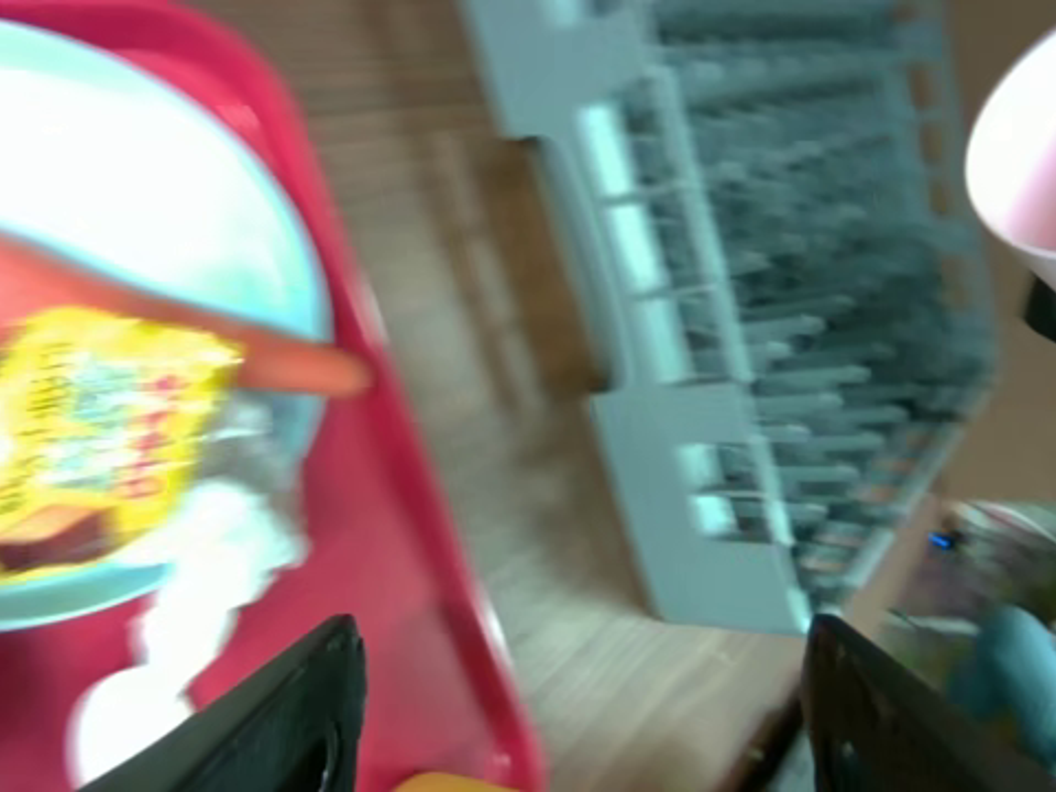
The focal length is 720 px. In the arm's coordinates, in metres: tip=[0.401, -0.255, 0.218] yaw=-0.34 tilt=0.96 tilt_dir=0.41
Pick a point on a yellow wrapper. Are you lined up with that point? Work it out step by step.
Yellow wrapper: at (64, 452)
Going straight down, the gripper lands at: (169, 559)
Error right in the image ≈ -0.035 m
Error up in the image ≈ 0.030 m
Image right, in the arm's axes = (cos(yaw), sin(yaw)) = (cos(-0.34), sin(-0.34)) = (0.943, -0.333)
Image up, in the arm's axes = (-sin(yaw), cos(yaw)) = (0.333, 0.943)
Move = error right · image right + error up · image up = -0.035 · (0.943, -0.333) + 0.030 · (0.333, 0.943) = (-0.023, 0.040) m
Goal = tip + move = (0.401, -0.255) + (-0.023, 0.040) = (0.378, -0.215) m
Distance to move = √((-0.023)² + 0.040²) = 0.046 m
Lined up (within 0.02 m)? 0.046 ≥ 0.02, so no
